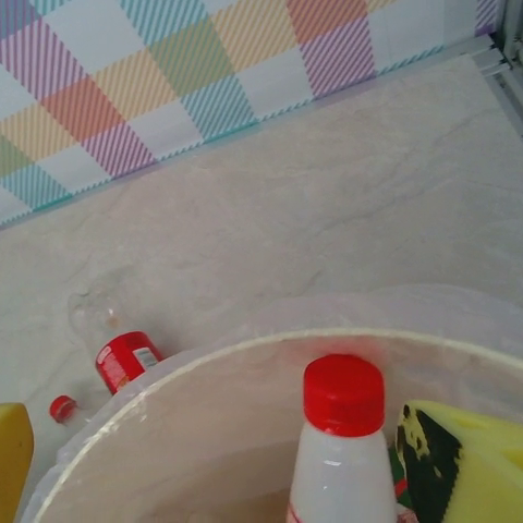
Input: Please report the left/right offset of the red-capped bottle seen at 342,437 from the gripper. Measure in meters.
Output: 0.048 m right to line up with the red-capped bottle seen at 342,437.
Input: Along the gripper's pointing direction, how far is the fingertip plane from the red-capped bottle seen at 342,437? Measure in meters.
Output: 0.043 m or so.
